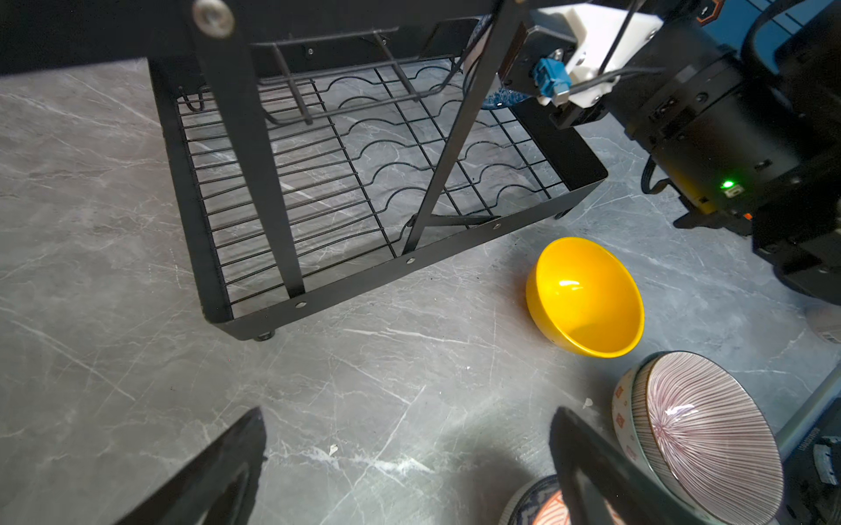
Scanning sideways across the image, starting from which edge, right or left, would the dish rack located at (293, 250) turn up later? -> right
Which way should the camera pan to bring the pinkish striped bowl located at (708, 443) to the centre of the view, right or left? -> right
